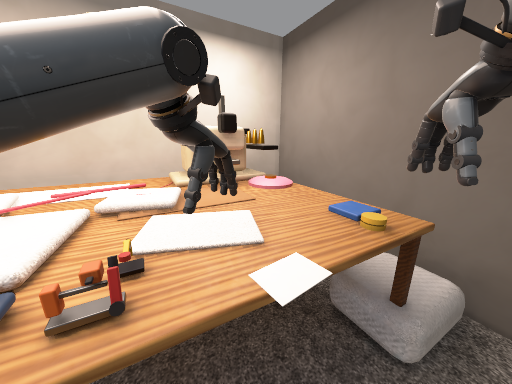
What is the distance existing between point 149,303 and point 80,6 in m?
2.487

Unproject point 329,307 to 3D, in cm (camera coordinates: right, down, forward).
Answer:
(51.3, 80.6, 142.0)

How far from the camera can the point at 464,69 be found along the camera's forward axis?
1.226 meters

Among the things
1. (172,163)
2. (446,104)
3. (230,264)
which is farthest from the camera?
(172,163)

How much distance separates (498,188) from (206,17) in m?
2.818

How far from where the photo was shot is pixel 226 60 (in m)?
2.340

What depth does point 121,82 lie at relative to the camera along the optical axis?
152mm

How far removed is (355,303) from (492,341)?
0.829 m

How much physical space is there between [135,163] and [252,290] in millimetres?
2114

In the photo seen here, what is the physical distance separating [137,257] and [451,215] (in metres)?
1.832

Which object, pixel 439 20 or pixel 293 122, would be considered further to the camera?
pixel 293 122

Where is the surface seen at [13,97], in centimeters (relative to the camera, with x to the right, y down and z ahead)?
(-14.2, -5.5, 11.9)

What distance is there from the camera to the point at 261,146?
179.6 centimetres

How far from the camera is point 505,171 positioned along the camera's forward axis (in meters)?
1.134

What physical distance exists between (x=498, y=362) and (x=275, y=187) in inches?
60.97

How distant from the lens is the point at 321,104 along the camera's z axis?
219.8cm

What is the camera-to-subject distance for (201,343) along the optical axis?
1166mm

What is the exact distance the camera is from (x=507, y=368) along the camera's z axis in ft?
3.431

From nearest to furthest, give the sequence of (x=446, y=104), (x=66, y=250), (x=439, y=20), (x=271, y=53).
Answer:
(x=439, y=20) < (x=446, y=104) < (x=66, y=250) < (x=271, y=53)

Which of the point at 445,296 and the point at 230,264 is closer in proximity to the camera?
the point at 230,264

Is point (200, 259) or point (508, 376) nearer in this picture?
point (200, 259)

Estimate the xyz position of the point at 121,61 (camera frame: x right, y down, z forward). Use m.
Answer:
(-0.097, -0.094, 0.147)

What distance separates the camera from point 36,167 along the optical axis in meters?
1.779
